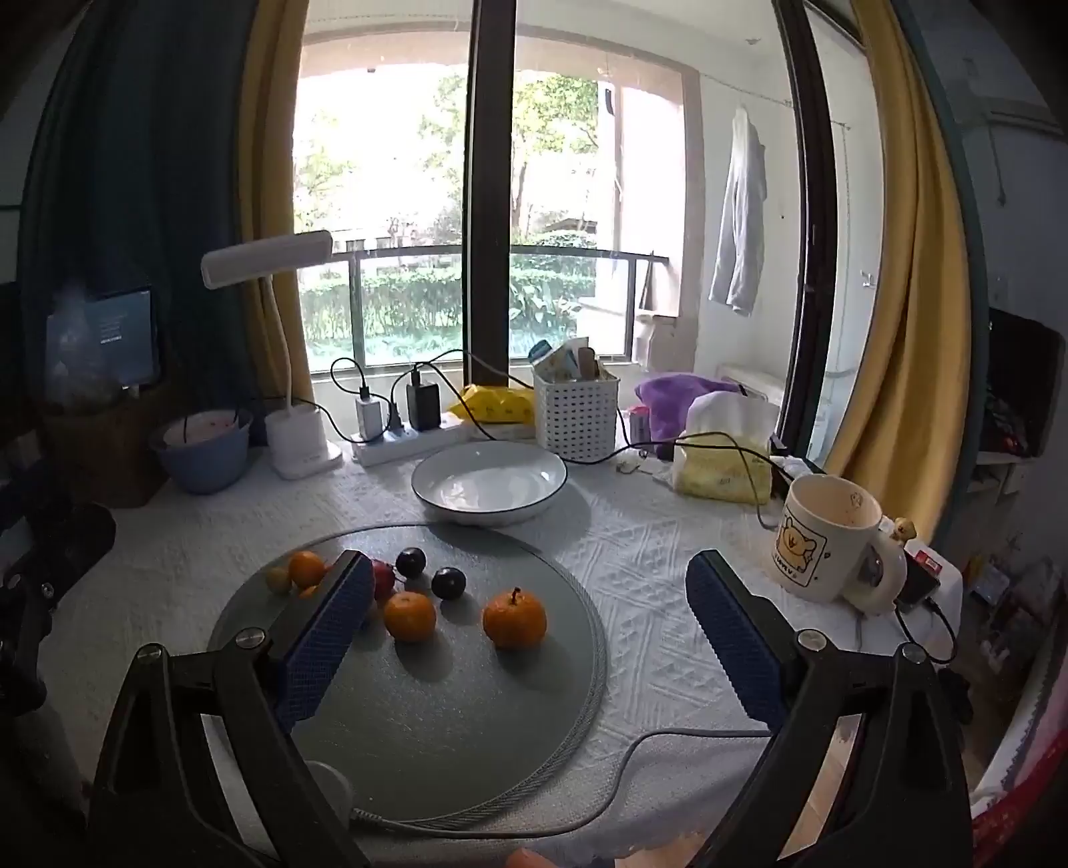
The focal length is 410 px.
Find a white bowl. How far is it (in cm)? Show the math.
Pixel: (484, 483)
Endpoints: (412, 483), (564, 483)
Size in the image = 564 - 412 = 152 px
Physical size ≈ 16.5 cm
Distance from the camera = focal length × physical size / size in the image = 410 × 16.5 / 152 = 44.5 cm
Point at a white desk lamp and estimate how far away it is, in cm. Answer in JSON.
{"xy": [302, 450], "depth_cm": 52.2}
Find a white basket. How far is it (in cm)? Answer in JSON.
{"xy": [573, 414], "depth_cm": 49.6}
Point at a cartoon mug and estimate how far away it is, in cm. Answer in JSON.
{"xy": [828, 529], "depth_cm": 24.6}
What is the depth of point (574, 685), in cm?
23.1
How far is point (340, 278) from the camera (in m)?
1.66
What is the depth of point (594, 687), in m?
0.23
